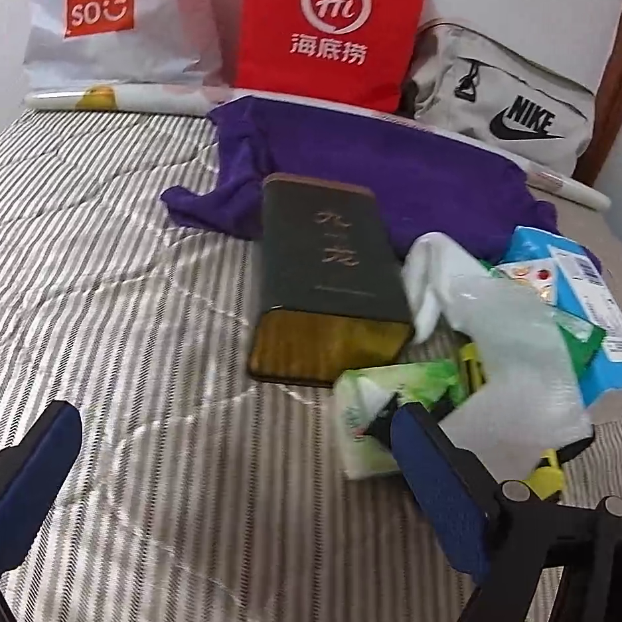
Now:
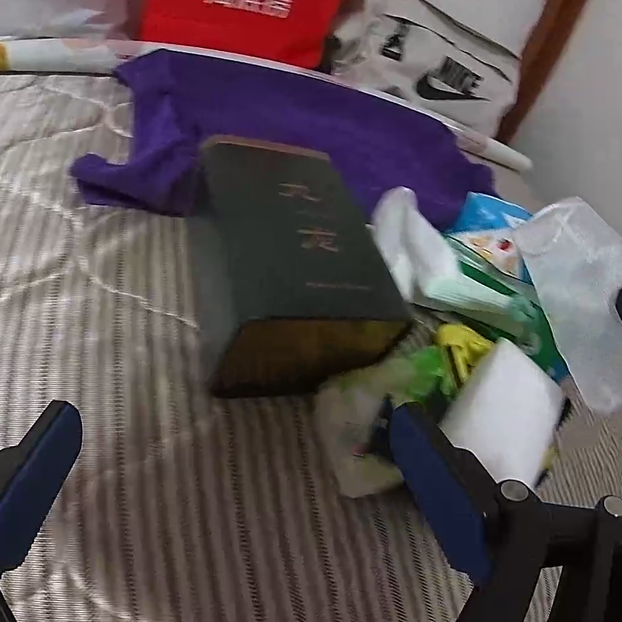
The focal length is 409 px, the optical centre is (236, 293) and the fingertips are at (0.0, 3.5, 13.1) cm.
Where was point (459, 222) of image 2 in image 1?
[508, 254]
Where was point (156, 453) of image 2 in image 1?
[195, 413]
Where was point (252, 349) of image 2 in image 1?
[276, 338]
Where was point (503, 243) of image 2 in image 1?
[542, 273]
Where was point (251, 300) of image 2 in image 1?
[270, 296]
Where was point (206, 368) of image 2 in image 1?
[247, 355]
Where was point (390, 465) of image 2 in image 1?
[389, 455]
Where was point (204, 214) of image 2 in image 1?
[262, 237]
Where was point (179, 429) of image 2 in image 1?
[218, 398]
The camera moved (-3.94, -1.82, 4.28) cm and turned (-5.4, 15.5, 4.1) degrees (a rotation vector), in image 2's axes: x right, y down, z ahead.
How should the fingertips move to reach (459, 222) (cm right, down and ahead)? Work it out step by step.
Match in image 1: (508, 254)
Lens distortion: too large to triangulate
Depth by eye ≈ 28.9 cm
Right of the camera ≈ 17.9 cm
Down from the camera ≈ -5.7 cm
From the fingertips = (right, down, depth) − fingertips = (17.9, -5.7, 28.9) − (0.0, 3.5, 13.1) = (17.9, -9.2, 15.8) cm
Between the fingers? no
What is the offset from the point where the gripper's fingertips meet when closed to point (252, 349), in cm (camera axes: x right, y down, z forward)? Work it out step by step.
Match in image 1: (276, 338)
Lens distortion: small
Without the rotation = (276, 338) rotated by (5.4, -15.5, -4.1) degrees = (166, 300)
Parallax in x = 166 − 252 = -86 px
Pixels from centre = 166 − 236 = -70 px
Depth = (focal length × move right − pixels from centre × move ahead) / parallax = (409 × (-3.94) − (-70) × 4.28) / (-86) = (-1611.46 − (-299.6)) / (-86) = -1311.86 / (-86) = 15.3 cm
Right of the camera = (x − centre x) × depth / focal length = (252 − 236) × 15.3 / 409 = 0.6 cm
Down from the camera = (y − centre y) × depth / focal length = (349 − 293) × 15.3 / 409 = 2.1 cm
From the fingertips = (right, down, depth) − fingertips = (0.6, 2.1, 15.3) − (0.0, 3.5, 13.1) = (0.6, -1.4, 2.2) cm
Between the fingers? no
